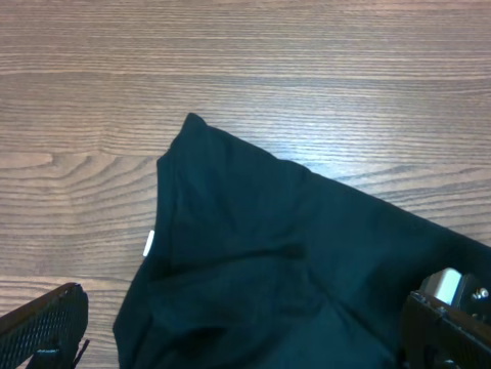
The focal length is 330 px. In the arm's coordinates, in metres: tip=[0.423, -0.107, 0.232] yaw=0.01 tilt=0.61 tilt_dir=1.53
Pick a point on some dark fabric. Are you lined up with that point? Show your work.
Dark fabric: at (287, 262)
Where the gripper would land if it went straight down: (236, 257)
Gap right in the image ≈ 0.050 m
Gap up in the image ≈ -0.004 m
Image right, in the arm's axes = (cos(yaw), sin(yaw)) = (cos(0.01), sin(0.01)) = (1.000, 0.010)
Image up, in the arm's axes = (-sin(yaw), cos(yaw)) = (-0.010, 1.000)
Move = gap right × image right + gap up × image up = 0.050 × (1.000, 0.010) + (-0.004) × (-0.010, 1.000) = (0.050, -0.004) m
Target = tip + move = (0.423, -0.107) + (0.050, -0.004) = (0.473, -0.111) m
Length of the move = √(0.050² + (-0.004)²) = 0.050 m
Lined up (within 0.02 m)? 0.050 ≥ 0.02, so no
